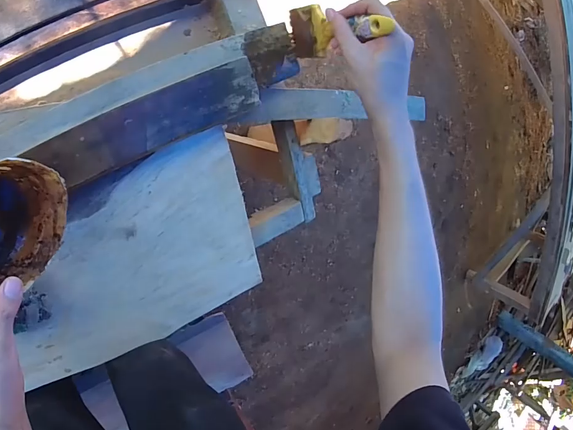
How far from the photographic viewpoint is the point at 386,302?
0.405m

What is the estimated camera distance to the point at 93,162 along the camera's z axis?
398 millimetres

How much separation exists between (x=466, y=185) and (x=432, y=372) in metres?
2.262

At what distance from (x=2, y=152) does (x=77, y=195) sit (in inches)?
4.56

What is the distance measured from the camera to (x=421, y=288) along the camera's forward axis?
39.6cm

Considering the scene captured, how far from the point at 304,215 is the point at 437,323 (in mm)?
344

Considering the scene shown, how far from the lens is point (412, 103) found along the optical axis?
0.704 m

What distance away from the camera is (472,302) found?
9.444ft

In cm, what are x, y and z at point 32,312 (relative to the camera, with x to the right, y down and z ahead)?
(-29.8, 11.9, 37.3)

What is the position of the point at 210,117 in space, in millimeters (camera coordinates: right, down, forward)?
(-91, -124, 466)

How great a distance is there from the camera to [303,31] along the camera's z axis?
0.471m

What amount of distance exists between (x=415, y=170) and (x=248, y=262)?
32.2 cm

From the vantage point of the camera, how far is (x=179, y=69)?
42.9 centimetres

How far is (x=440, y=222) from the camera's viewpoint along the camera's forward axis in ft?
7.580

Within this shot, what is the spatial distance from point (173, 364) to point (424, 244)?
0.430 meters

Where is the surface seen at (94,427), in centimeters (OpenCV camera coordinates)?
(-29.9, 36.2, 50.9)

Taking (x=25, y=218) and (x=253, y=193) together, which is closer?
(x=25, y=218)

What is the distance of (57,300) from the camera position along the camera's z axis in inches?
17.97

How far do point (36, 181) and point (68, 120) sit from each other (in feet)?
0.336
